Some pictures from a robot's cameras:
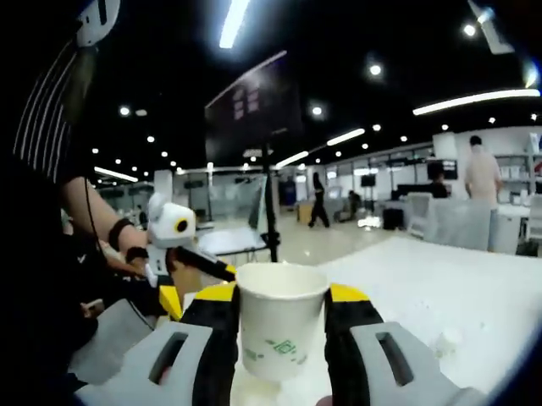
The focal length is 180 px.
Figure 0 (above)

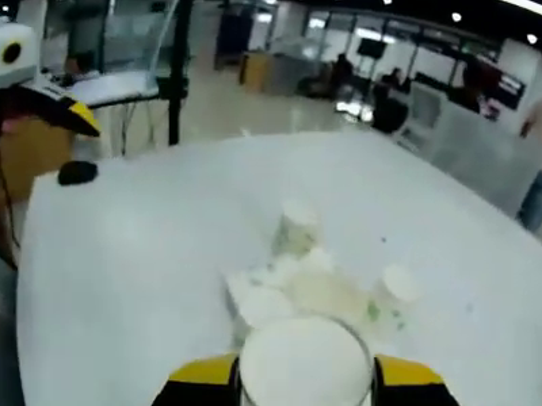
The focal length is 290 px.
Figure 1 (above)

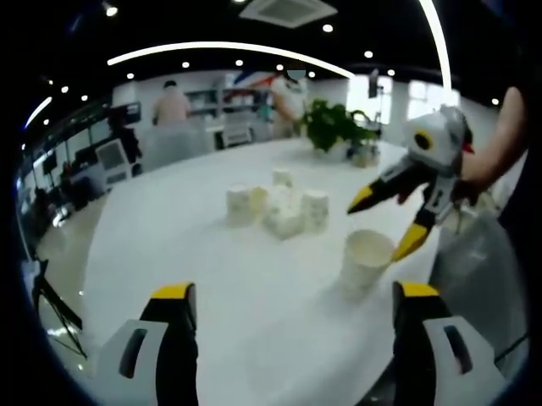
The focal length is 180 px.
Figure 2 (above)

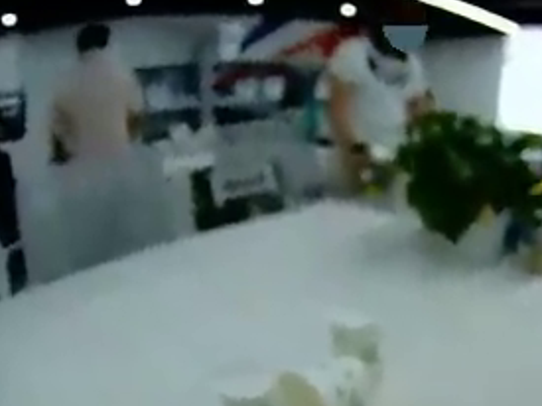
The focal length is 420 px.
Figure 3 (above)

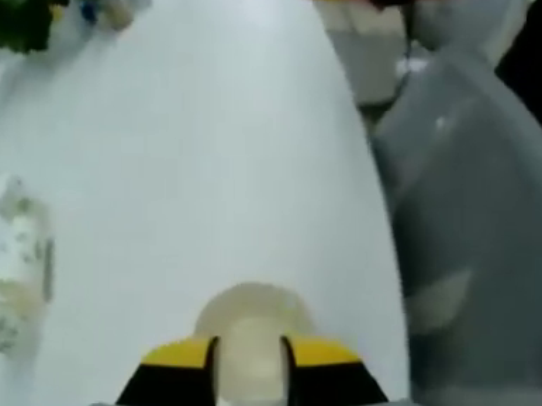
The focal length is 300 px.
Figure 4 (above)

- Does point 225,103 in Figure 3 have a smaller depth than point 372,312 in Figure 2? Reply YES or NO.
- NO
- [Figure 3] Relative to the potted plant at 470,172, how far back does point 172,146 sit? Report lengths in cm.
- 446.3 centimeters
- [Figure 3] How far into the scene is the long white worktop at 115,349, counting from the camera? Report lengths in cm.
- 60.3 centimeters
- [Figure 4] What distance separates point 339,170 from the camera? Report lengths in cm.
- 32.5 centimeters
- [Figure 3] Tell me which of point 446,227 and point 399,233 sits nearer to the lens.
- point 446,227
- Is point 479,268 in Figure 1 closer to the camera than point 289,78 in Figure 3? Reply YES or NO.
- YES
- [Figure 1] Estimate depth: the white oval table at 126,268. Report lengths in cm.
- 35.1 centimeters
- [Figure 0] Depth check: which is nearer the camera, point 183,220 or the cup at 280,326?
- the cup at 280,326
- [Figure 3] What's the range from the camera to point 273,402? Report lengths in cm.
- 33.8 centimeters
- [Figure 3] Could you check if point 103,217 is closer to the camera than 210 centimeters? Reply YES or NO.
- YES
